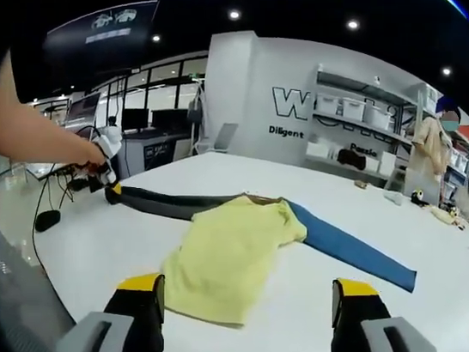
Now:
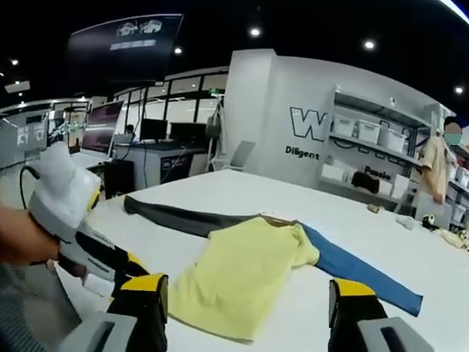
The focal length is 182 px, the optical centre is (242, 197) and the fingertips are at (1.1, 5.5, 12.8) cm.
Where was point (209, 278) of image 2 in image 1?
[194, 262]
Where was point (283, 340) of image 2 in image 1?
[275, 322]
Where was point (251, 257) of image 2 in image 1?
[236, 238]
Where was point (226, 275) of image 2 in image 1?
[211, 257]
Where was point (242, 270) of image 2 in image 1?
[228, 251]
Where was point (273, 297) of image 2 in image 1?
[262, 278]
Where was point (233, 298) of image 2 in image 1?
[220, 281]
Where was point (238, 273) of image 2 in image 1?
[223, 254]
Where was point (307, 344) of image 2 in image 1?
[300, 324]
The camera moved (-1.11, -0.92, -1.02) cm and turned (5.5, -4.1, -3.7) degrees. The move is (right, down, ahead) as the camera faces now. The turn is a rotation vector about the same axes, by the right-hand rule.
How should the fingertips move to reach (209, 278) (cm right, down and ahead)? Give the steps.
Same point in image 1: (194, 262)
Lens distortion: small
With the camera's turn undone = (194, 262) rotated by (-5.5, 4.1, 3.7) degrees = (201, 278)
Disparity in x = 201 - 209 = -8 px, too small to triangulate
Depth by eye ~ 28.2 cm
Right of the camera ~ -5.7 cm
Down from the camera ~ 13.7 cm
Offset = (right, down, depth) - fingertips = (-5.7, 13.7, 28.2) - (1.1, 5.5, 12.8) = (-6.8, 8.2, 15.4) cm
Between the fingers? no
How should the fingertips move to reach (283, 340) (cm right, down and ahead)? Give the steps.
Same point in image 1: (275, 322)
Lens distortion: too large to triangulate
Depth by eye ~ 19.2 cm
Right of the camera ~ 5.8 cm
Down from the camera ~ 20.1 cm
Offset = (right, down, depth) - fingertips = (5.8, 20.1, 19.2) - (1.1, 5.5, 12.8) = (4.7, 14.6, 6.4) cm
Between the fingers? no
